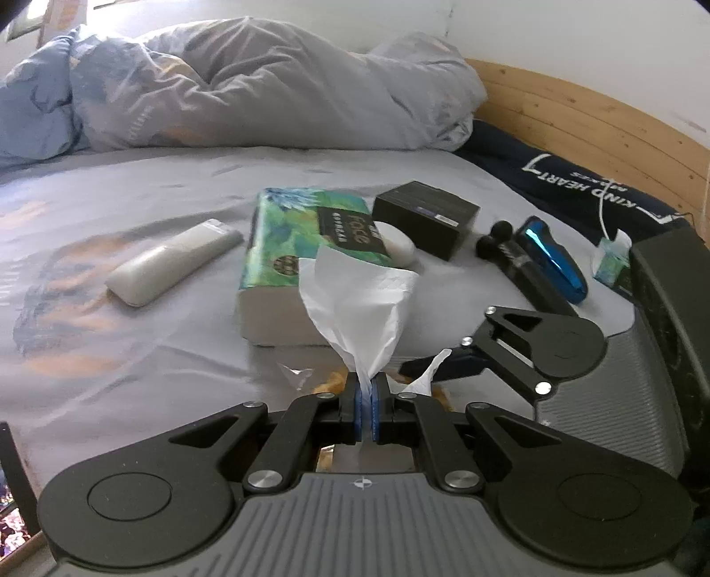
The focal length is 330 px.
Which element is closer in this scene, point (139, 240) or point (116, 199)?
point (139, 240)

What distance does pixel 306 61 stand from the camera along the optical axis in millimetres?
547

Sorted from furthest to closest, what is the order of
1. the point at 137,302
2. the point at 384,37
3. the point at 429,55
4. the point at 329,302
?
the point at 384,37 → the point at 429,55 → the point at 137,302 → the point at 329,302

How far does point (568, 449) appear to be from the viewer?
63mm

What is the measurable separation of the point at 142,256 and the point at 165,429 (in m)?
0.142

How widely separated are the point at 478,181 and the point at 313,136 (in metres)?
0.390

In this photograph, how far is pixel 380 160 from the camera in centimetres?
65.0

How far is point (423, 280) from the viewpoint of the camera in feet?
1.009

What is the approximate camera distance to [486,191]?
65.6 cm

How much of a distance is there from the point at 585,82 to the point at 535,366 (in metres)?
1.190

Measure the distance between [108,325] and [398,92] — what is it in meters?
0.795

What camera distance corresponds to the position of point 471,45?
111.1 centimetres

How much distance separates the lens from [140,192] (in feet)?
1.109

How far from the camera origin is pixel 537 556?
0.035 meters

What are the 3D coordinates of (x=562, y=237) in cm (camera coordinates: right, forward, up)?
(36.4, 53.4, 12.5)

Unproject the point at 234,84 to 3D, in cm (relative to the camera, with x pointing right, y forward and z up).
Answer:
(-24.8, 48.6, 41.0)

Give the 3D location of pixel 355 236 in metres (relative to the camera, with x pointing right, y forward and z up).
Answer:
(-0.008, 0.228, 0.047)

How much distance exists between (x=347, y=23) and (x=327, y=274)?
1.444 meters

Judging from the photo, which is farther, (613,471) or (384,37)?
(384,37)

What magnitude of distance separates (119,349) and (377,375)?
0.537 ft

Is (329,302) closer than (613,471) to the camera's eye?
No

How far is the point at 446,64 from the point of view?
0.827 meters

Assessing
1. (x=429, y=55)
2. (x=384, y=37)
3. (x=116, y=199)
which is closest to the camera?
(x=116, y=199)
